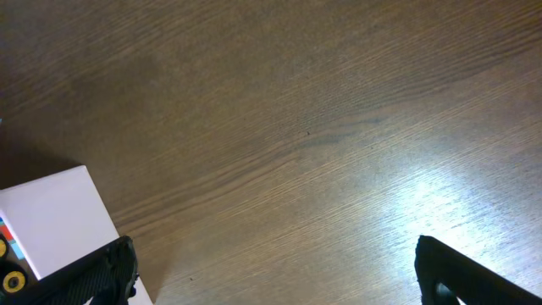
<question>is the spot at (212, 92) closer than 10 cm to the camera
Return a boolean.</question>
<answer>false</answer>
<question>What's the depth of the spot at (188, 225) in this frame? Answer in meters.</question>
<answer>Its depth is about 0.309 m.</answer>
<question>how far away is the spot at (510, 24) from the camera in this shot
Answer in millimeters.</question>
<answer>Estimated at 279 mm.</answer>
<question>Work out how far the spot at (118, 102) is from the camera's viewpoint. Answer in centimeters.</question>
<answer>28.9 cm.</answer>
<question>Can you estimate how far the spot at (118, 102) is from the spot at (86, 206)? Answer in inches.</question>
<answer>Roughly 4.4 in.</answer>
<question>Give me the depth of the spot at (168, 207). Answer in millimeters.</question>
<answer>It's about 306 mm away.</answer>
